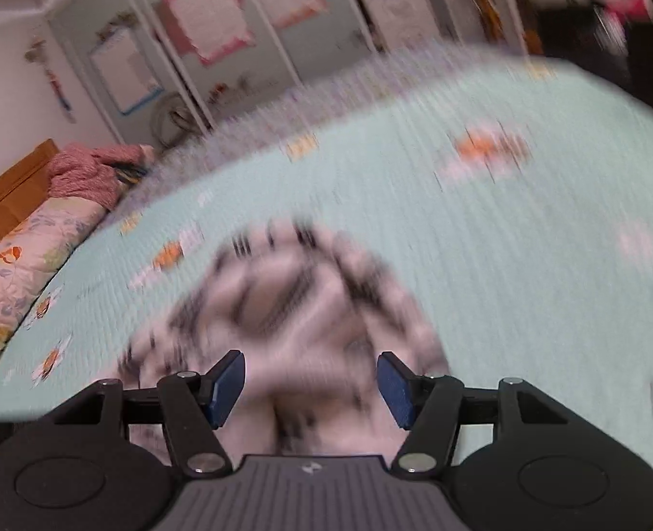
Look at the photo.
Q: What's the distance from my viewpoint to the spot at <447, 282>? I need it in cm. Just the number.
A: 30.1
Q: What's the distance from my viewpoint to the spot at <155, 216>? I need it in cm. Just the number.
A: 86.4
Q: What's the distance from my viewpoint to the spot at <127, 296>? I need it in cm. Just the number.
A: 56.4
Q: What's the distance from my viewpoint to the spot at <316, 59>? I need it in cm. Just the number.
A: 202.0
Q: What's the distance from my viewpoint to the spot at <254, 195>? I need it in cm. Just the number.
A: 65.4
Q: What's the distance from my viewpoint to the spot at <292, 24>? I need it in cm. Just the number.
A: 187.4
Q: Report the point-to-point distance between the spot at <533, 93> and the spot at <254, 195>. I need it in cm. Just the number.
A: 55.7
